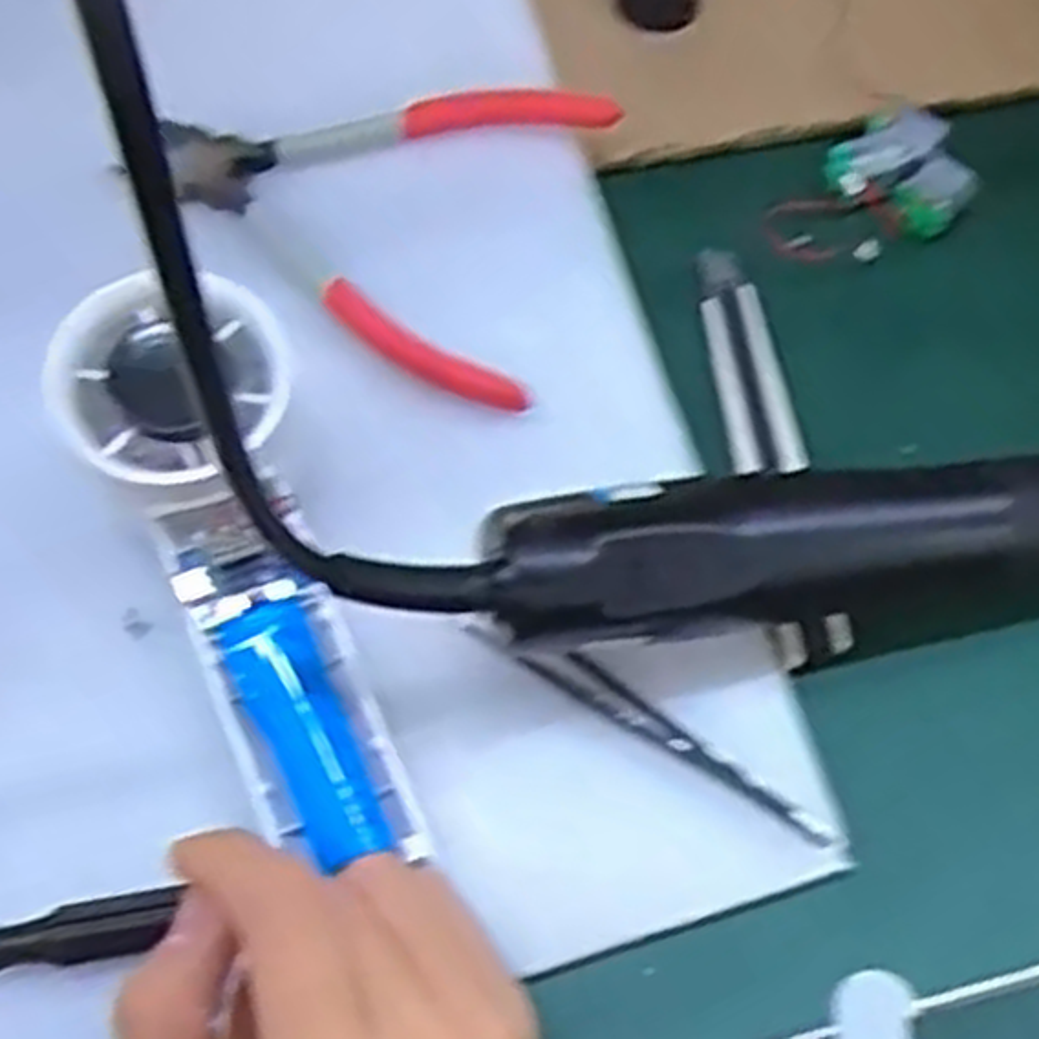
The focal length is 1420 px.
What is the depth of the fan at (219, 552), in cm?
35.7
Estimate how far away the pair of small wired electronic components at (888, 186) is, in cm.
46.4
